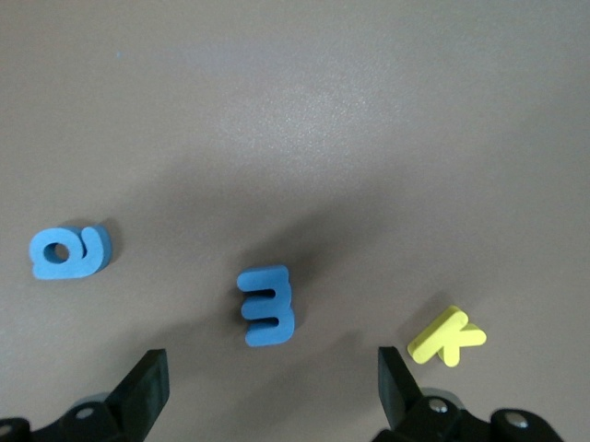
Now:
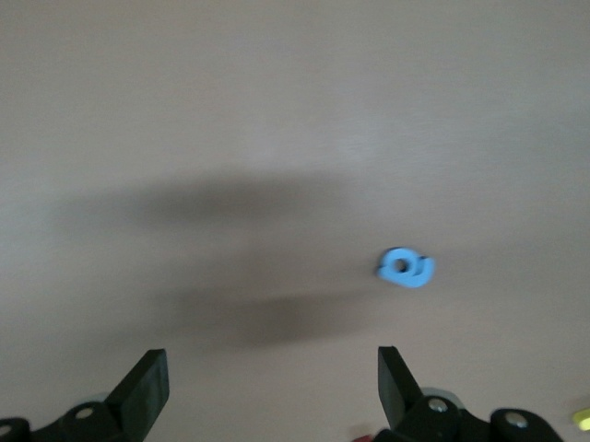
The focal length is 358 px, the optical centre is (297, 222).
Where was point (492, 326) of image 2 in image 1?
[217, 296]
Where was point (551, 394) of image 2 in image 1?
[349, 350]
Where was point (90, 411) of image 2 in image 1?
on the gripper
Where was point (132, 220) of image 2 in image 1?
out of view
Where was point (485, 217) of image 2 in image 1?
[121, 153]
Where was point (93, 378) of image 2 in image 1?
out of view
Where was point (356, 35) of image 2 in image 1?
out of view
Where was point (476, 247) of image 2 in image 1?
[132, 199]
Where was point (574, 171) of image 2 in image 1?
[209, 29]
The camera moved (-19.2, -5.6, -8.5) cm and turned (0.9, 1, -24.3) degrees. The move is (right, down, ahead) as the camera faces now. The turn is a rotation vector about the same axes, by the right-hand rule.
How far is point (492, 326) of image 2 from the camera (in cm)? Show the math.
Match in image 1: (217, 296)
Lens distortion: small
Without the rotation = (217, 296) rotated by (-0.9, -1, 24.3) degrees = (186, 261)
Shift in x = 186 - 492 = -306 px
Pixels from centre = 186 - 297 = -111 px
Depth = (focal length * move right - pixels from centre * move ahead) / shift = (358 * (-19.2) - (-111) * (-8.5)) / (-306) = (-6873.6 - 943.5) / (-306) = -7817.1 / (-306) = 25.5 cm
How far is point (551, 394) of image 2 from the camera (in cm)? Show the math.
Match in image 1: (349, 350)
Lens distortion: small
Without the rotation = (349, 350) rotated by (-0.9, -1, 24.3) degrees = (284, 365)
Shift in x = 284 - 551 = -267 px
Pixels from centre = 284 - 297 = -13 px
Depth = (focal length * move right - pixels from centre * move ahead) / shift = (358 * (-19.2) - (-13) * (-8.5)) / (-267) = (-6873.6 - 110.5) / (-267) = -6984.1 / (-267) = 26.2 cm
